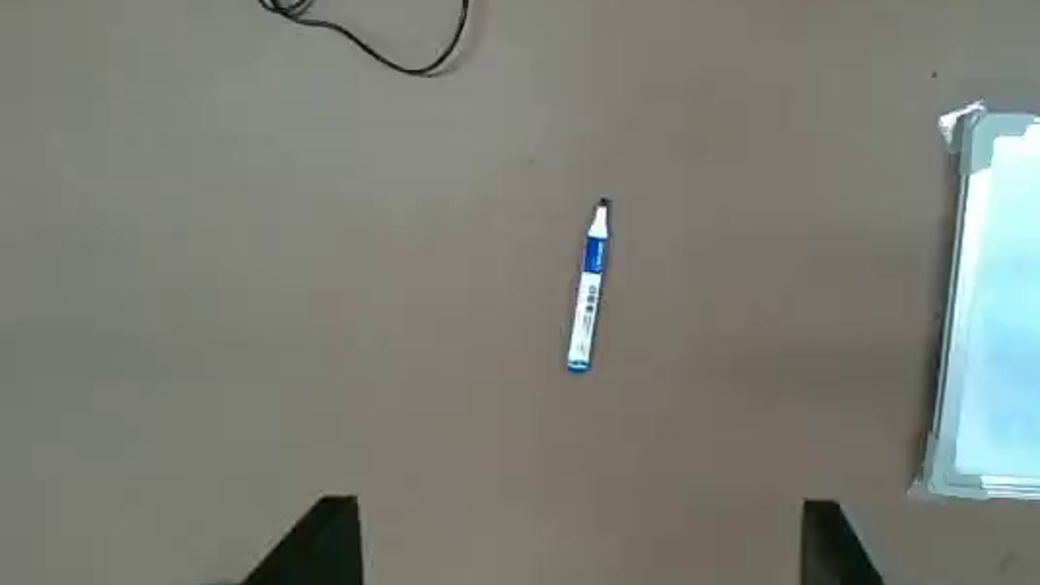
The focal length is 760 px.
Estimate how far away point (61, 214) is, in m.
0.599
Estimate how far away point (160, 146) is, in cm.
59.0
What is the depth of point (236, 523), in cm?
62.3
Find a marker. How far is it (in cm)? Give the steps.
Location: (589, 288)
Edges: (577, 371), (602, 202)
Apparent size = √((602 − 577)² + (371 − 202)²) = 171 px
Real size ≈ 13.2 cm
Distance from the camera = focal length × real size ÷ apparent size = 760 × 13.2 ÷ 171 = 58.7 cm
